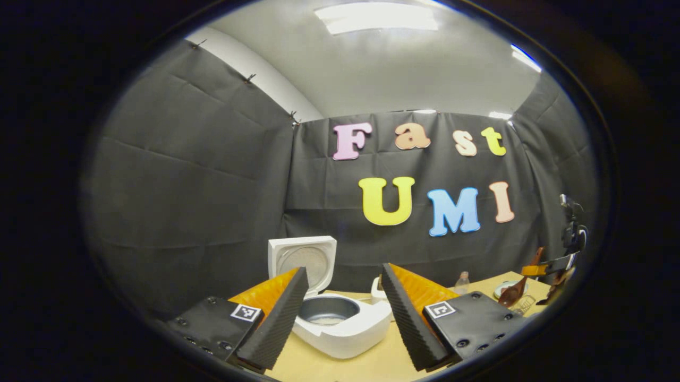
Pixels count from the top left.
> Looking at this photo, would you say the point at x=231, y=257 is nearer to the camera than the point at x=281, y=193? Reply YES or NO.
YES
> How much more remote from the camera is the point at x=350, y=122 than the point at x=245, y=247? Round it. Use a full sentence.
Taking the point at x=245, y=247 as the reference, the point at x=350, y=122 is farther away by 50 centimetres.
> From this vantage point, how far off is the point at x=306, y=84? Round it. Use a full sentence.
The point at x=306, y=84 sits 270 centimetres from the camera.
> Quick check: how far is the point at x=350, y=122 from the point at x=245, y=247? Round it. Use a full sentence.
A string stretched from the point at x=350, y=122 to the point at x=245, y=247 would measure 128 centimetres.
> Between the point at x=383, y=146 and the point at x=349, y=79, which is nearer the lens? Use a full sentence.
Comparing the point at x=349, y=79 with the point at x=383, y=146, the nearer to the camera is the point at x=383, y=146.
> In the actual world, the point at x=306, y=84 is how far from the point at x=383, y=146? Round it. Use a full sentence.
The distance separating the point at x=306, y=84 and the point at x=383, y=146 is roughly 283 centimetres.
